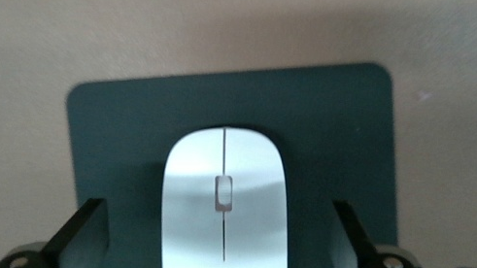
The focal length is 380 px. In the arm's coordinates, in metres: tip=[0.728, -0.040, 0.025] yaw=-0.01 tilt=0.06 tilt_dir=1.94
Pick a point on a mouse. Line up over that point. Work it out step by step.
Mouse: pixel (224, 185)
Where the gripper would land: (220, 213)
Offset right in the picture ≈ 0.002 m
Offset up in the picture ≈ 0.012 m
Picture right, in the arm's axes = (cos(yaw), sin(yaw)) = (cos(-0.01), sin(-0.01)) = (1.000, -0.010)
Picture up, in the arm's axes = (-sin(yaw), cos(yaw)) = (0.010, 1.000)
Move = offset right · picture right + offset up · picture up = 0.002 · (1.000, -0.010) + 0.012 · (0.010, 1.000) = (0.002, 0.012) m
Goal = tip + move = (0.728, -0.040) + (0.002, 0.012) = (0.730, -0.028) m
Distance to move = √(0.002² + 0.012²) = 0.012 m
Lined up before the move (within 0.02 m)? 0.012 < 0.02, so yes
